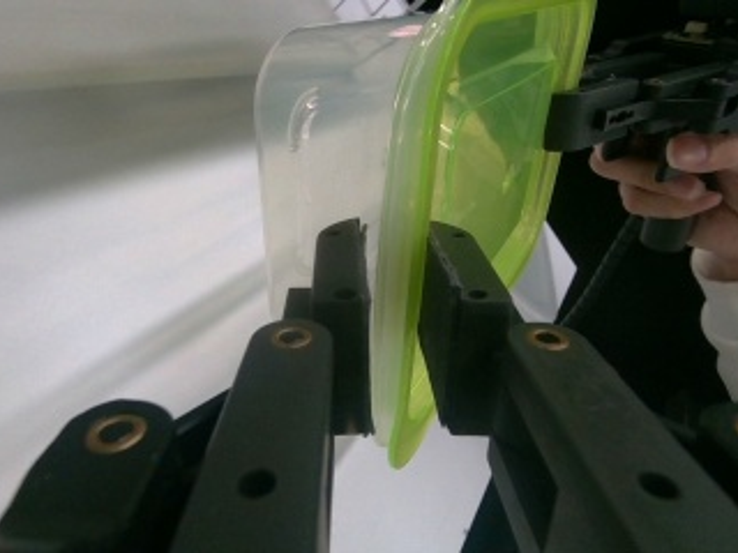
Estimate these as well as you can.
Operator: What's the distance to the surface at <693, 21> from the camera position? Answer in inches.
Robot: 9.6
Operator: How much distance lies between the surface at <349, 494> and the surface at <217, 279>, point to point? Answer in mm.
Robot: 117
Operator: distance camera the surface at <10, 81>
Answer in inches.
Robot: 7.5
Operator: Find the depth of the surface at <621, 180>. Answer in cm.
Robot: 26.4
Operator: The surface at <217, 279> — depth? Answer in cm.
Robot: 23.0
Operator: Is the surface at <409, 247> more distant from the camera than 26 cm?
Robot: no
